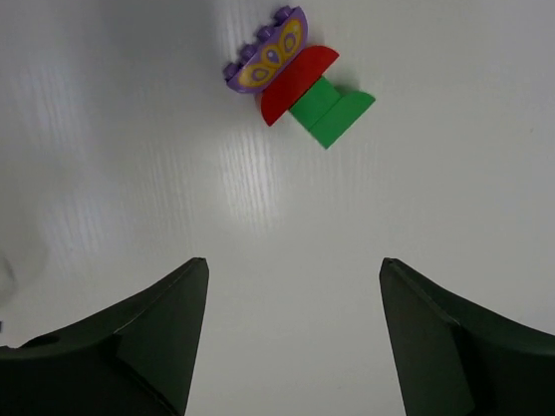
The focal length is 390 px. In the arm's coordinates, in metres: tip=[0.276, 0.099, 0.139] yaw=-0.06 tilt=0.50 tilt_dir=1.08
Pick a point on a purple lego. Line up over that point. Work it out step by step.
Purple lego: at (265, 58)
Going straight down, the gripper lands at: (247, 160)
Offset right in the picture ≈ 0.011 m
Offset up in the picture ≈ 0.072 m
Picture right, in the arm's axes = (cos(yaw), sin(yaw)) = (cos(-0.06), sin(-0.06)) = (0.998, -0.060)
Picture up, in the arm's axes = (-sin(yaw), cos(yaw)) = (0.060, 0.998)
Move = offset right × picture right + offset up × picture up = 0.011 × (0.998, -0.060) + 0.072 × (0.060, 0.998) = (0.015, 0.071) m
Goal = tip + move = (0.276, 0.099) + (0.015, 0.071) = (0.291, 0.170) m
Distance to move = √(0.015² + 0.071²) = 0.073 m
Lined up to begin with (within 0.02 m)? 0.073 ≥ 0.02, so no
